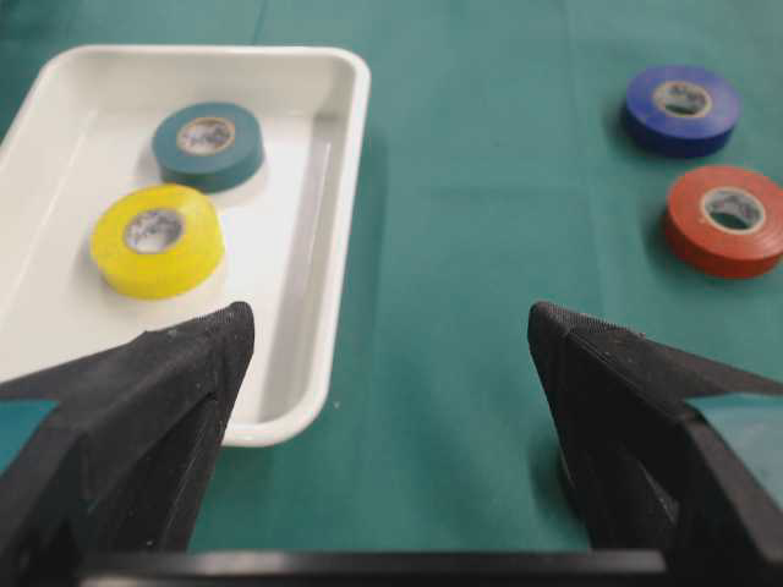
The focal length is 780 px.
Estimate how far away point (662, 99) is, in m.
0.529
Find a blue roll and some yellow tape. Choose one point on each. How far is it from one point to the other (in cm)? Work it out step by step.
Blue roll: pixel (680, 113), depth: about 52.7 cm
Yellow tape: pixel (155, 243), depth: about 46.7 cm
Difference across the image: about 35.1 cm
Depth difference = 52.7 - 46.7 = 6.0 cm
Distance = sqrt(difference across the image^2 + depth difference^2) = sqrt(35.1^2 + 6.0^2) = 35.6 cm
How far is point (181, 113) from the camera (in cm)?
53.5
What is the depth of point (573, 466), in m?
0.141
